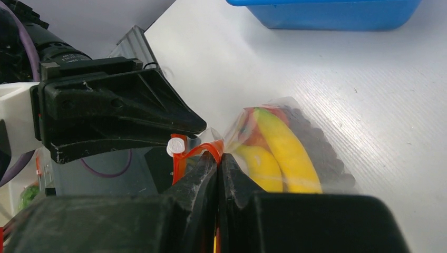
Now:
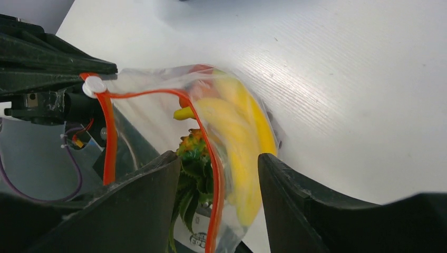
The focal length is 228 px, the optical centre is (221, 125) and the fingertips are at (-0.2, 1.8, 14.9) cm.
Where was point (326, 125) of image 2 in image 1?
[388, 194]
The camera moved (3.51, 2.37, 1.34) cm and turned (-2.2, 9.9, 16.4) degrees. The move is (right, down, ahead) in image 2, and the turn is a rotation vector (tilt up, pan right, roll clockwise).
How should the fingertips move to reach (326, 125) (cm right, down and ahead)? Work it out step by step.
Match in image 1: (388, 194)
Lens distortion: small, but the parallax is too slight for a reliable depth
Depth by eye: about 35.0 cm
Right of the camera = (x - centre x) * depth / focal length = (326 - 221) * 35.0 / 228 = 16.1 cm
Down from the camera = (y - centre y) * depth / focal length = (125 - 125) * 35.0 / 228 = 0.0 cm
Offset = (right, down, depth) - fingertips = (16.1, 0.0, 35.0) - (-0.2, 1.8, 14.9) = (16.3, -1.8, 20.1) cm
Between the fingers? no
